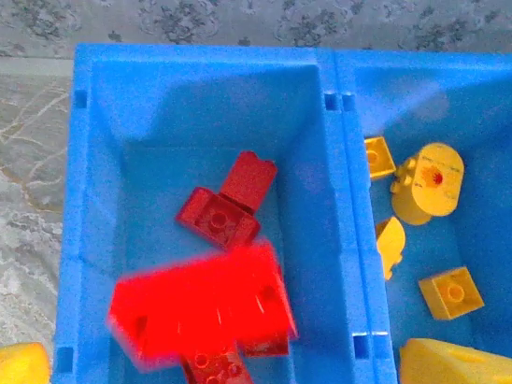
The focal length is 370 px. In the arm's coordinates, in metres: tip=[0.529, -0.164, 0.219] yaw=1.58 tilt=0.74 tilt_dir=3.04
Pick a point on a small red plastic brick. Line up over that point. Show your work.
Small red plastic brick: at (224, 380)
Going straight down, the gripper lands at: (199, 342)
Error right in the image ≈ 0.015 m
Error up in the image ≈ -0.022 m
Image right, in the arm's axes = (cos(yaw), sin(yaw)) = (cos(1.58), sin(1.58)) = (-0.009, 1.000)
Image up, in the arm's axes = (-sin(yaw), cos(yaw)) = (-1.000, -0.009)
Move = error right × image right + error up × image up = 0.015 × (-0.009, 1.000) + (-0.022) × (-1.000, -0.009) = (0.022, 0.015) m
Target = tip + move = (0.529, -0.164) + (0.022, 0.015) = (0.551, -0.149) m
Distance to move = √(0.022² + 0.015²) = 0.027 m
Lined up to begin with (within 0.02 m)? 0.027 ≥ 0.02, so no
